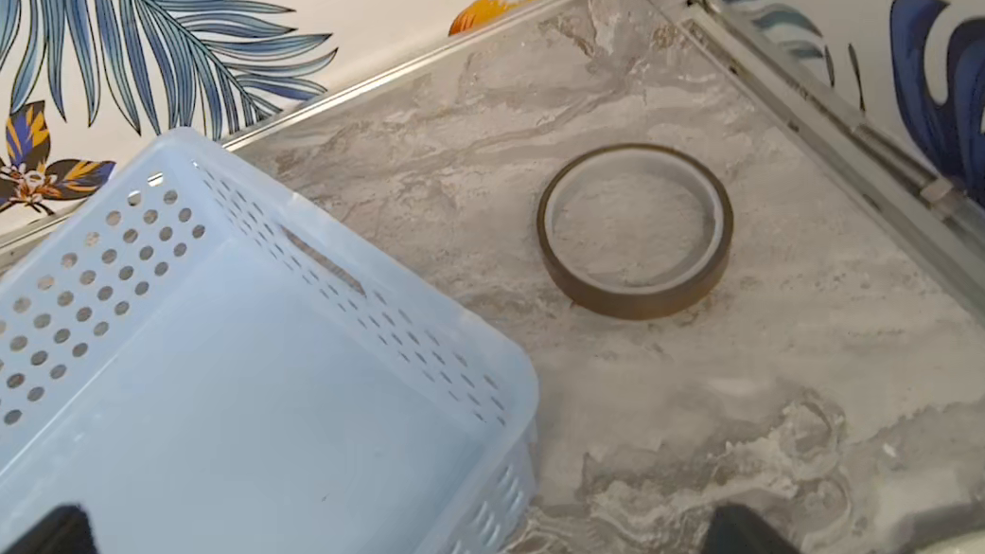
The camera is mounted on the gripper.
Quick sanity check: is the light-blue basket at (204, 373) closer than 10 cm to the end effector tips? nope
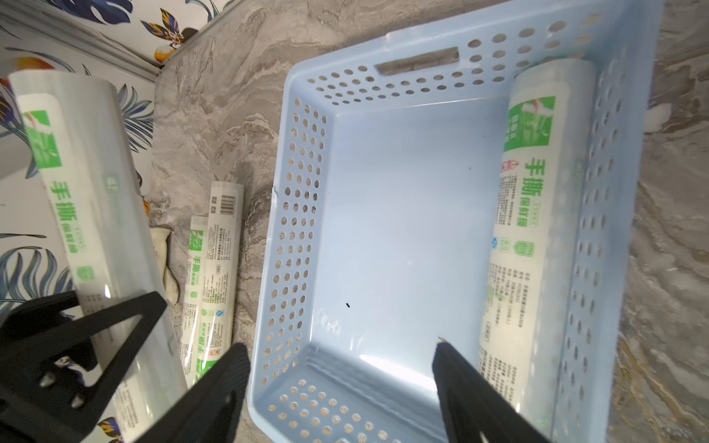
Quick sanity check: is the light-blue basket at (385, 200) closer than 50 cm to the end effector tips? yep
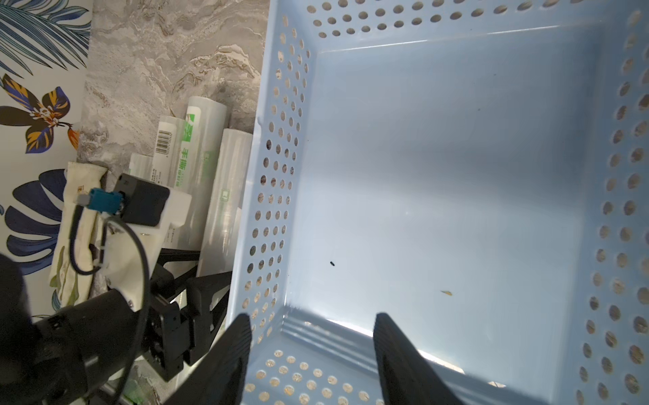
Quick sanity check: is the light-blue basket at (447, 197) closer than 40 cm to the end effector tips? yep
